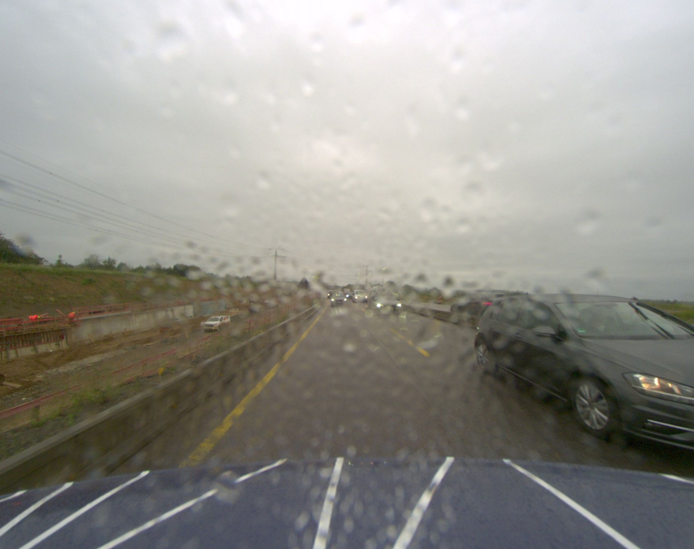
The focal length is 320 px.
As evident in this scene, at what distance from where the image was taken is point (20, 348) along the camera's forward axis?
29689mm

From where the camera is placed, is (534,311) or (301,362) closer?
(534,311)

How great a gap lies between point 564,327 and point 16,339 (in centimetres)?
4217

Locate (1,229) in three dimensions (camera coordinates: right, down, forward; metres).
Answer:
(-54.83, -7.10, 51.27)

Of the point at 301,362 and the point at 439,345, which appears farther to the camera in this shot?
the point at 439,345

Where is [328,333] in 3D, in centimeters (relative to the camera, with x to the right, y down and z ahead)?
(-73, 243, 1325)

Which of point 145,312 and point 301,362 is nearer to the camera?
point 301,362

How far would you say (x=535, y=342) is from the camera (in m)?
4.41

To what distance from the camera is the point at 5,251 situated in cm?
4885

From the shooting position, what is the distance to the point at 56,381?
2006 cm

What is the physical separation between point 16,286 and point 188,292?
35.8 m

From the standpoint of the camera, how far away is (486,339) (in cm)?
564

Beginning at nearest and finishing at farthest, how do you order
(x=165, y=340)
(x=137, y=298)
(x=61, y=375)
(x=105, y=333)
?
1. (x=61, y=375)
2. (x=165, y=340)
3. (x=105, y=333)
4. (x=137, y=298)

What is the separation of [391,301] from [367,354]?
14528 millimetres

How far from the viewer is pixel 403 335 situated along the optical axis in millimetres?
12064

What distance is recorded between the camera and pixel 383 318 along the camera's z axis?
62.7 feet

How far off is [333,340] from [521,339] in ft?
24.1

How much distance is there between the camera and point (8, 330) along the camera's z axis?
2931 centimetres

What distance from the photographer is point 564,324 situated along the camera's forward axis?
5398 millimetres

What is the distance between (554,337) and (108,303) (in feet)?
181

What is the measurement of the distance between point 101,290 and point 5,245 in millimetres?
16820

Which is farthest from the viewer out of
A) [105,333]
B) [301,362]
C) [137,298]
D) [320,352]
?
[137,298]

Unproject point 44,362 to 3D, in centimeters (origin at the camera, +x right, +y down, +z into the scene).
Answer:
(-2366, 692, 2471)
